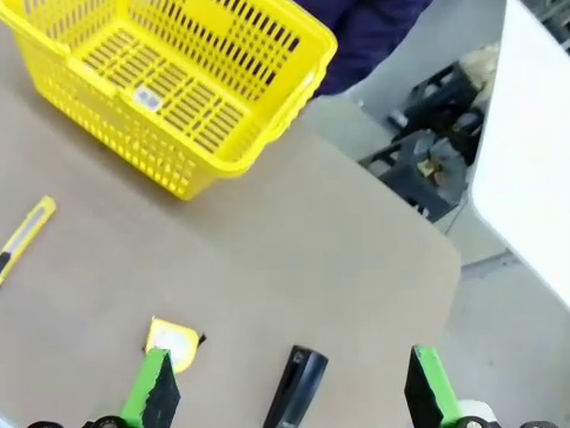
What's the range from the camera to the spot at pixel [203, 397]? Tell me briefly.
About 19.0 inches.
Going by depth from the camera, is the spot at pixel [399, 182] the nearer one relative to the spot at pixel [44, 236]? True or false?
false
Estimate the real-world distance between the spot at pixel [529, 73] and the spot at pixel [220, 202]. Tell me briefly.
roughly 46.2 inches
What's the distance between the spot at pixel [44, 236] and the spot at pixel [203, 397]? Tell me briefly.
They're about 11.0 inches apart.
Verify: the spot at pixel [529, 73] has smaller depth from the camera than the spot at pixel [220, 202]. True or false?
false
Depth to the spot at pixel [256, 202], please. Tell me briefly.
Depth: 23.7 inches.
